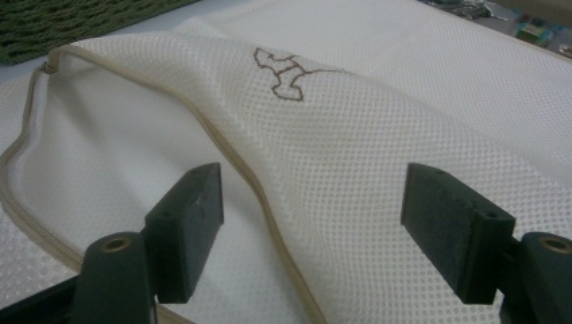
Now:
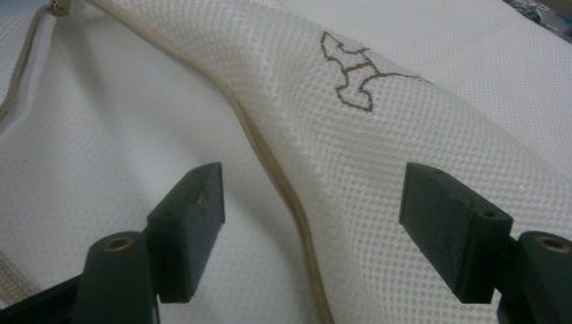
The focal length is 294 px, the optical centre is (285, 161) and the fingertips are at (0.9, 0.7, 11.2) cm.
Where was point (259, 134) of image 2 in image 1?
[216, 129]
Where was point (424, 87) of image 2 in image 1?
[344, 76]
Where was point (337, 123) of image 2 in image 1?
[277, 113]
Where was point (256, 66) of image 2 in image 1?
[203, 78]
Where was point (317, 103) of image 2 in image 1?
[259, 101]
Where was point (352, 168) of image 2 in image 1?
[296, 146]
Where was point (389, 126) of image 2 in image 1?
[318, 109]
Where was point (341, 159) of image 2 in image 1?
[286, 141]
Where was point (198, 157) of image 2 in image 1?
[179, 164]
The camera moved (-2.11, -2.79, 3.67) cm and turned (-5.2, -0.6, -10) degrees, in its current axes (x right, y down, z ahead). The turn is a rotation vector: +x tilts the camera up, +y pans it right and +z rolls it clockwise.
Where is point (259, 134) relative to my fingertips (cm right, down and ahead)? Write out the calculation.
Match in image 1: (216, 129)
Lens distortion: small
Without the rotation = (216, 129) rotated by (5.2, 0.6, 10) degrees = (227, 90)
Disparity in y = 90 - 134 = -44 px
Pixels from centre = 90 - 161 = -71 px
Depth = (focal length * move down - pixels from centre * move ahead) / disparity = (294 * (-2.79) - (-71) * 3.67) / (-44) = (-820.26 - (-260.57)) / (-44) = -559.69 / (-44) = 12.7 cm
Right of the camera = (x - centre x) * depth / focal length = (259 - 285) * 12.7 / 294 = -1.1 cm
Down from the camera = (y - centre y) * depth / focal length = (134 - 161) * 12.7 / 294 = -1.2 cm
Offset = (right, down, depth) - fingertips = (-1.1, -1.2, 12.7) - (0.9, 0.7, 11.2) = (-2.0, -1.9, 1.5) cm
If I closed now, would that point be between the fingertips? no
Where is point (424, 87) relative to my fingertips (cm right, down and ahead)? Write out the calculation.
Match in image 1: (344, 76)
Lens distortion: small
Without the rotation = (344, 76) rotated by (5.2, 0.6, 10) degrees = (366, 58)
Disparity in x = 366 - 424 = -58 px
Pixels from centre = 366 - 285 = 81 px
Depth = (focal length * move right - pixels from centre * move ahead) / disparity = (294 * (-2.11) - 81 * 3.67) / (-58) = (-620.34 - 297.27) / (-58) = -917.61 / (-58) = 15.8 cm
Right of the camera = (x - centre x) * depth / focal length = (424 - 285) * 15.8 / 294 = 7.5 cm
Down from the camera = (y - centre y) * depth / focal length = (87 - 161) * 15.8 / 294 = -4.0 cm
Offset = (right, down, depth) - fingertips = (7.5, -4.0, 15.8) - (0.9, 0.7, 11.2) = (6.6, -4.7, 4.6) cm
If I closed now, would that point be between the fingertips? no
